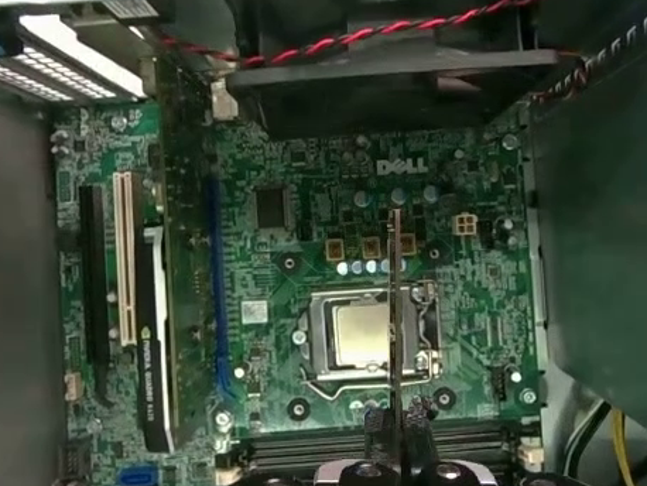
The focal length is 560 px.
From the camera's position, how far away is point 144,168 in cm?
29.6

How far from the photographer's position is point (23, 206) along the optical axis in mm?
280

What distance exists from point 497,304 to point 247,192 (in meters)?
0.143

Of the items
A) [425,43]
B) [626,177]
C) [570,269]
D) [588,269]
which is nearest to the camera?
[425,43]

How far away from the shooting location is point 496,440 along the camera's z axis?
0.938ft

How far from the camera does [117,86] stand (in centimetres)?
26.7

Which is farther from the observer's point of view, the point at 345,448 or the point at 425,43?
the point at 345,448

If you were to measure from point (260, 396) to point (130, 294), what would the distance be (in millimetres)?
83

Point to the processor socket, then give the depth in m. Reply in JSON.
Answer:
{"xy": [352, 338], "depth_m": 0.287}

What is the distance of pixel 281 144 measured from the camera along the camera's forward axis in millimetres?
293

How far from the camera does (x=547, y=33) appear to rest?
8.35 inches

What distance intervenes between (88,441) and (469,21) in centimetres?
27.3

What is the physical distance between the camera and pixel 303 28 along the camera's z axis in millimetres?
152

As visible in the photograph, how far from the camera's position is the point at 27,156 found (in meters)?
0.284

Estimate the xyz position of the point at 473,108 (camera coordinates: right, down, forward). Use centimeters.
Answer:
(6.0, -5.4, 21.8)

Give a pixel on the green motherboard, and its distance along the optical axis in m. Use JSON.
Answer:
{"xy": [478, 233], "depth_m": 0.288}

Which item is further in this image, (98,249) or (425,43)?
(98,249)

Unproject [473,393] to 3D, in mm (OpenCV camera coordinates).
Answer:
(78, 78, 290)

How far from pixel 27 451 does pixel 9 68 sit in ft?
0.570
